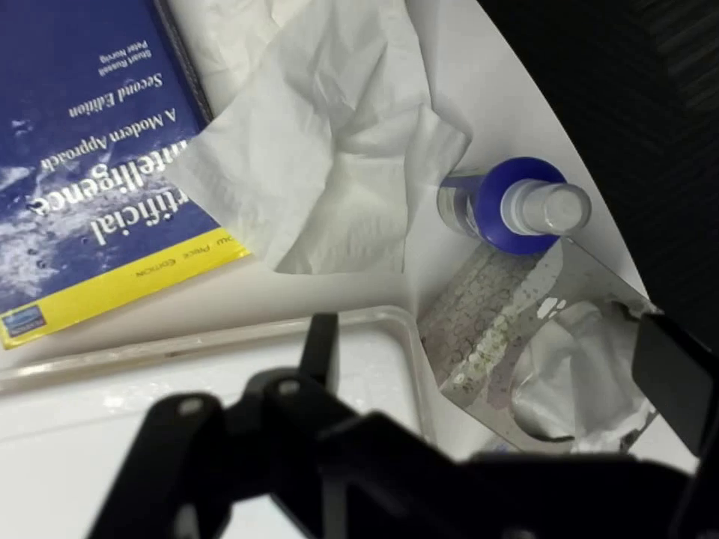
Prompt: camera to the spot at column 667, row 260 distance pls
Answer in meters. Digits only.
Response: 1.252

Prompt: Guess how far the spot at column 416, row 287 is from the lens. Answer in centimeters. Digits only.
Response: 43.0

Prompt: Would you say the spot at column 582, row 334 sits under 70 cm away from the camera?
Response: yes

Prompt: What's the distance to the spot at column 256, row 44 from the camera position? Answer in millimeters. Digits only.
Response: 392

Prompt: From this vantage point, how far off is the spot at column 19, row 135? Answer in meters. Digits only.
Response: 0.363

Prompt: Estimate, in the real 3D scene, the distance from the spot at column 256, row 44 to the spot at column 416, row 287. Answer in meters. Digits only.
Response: 0.213

